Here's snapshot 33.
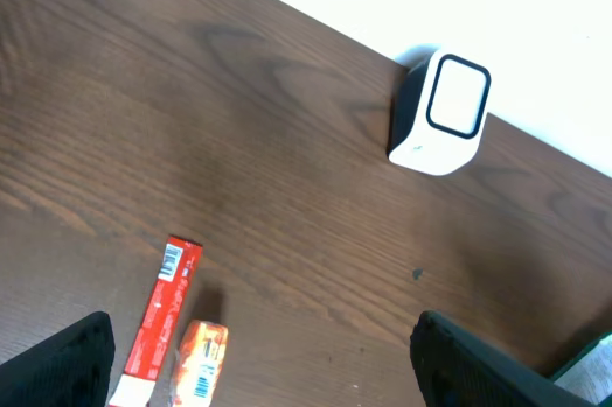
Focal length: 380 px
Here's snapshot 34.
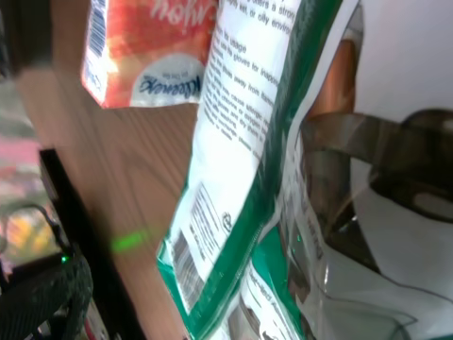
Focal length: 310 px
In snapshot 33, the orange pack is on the left.
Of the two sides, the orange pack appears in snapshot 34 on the left.
